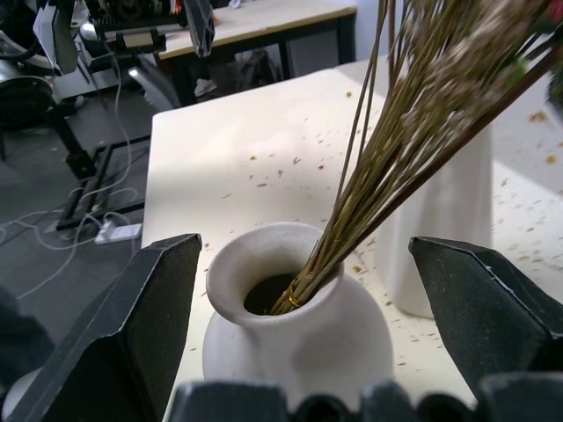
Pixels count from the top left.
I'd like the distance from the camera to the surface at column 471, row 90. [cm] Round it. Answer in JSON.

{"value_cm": 7}

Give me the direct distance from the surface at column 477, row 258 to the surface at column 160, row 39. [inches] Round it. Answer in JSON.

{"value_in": 10}

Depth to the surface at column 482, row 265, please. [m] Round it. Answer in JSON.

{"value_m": 0.07}

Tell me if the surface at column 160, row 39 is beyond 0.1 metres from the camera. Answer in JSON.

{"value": true}

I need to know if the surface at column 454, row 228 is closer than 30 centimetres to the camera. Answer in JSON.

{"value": true}

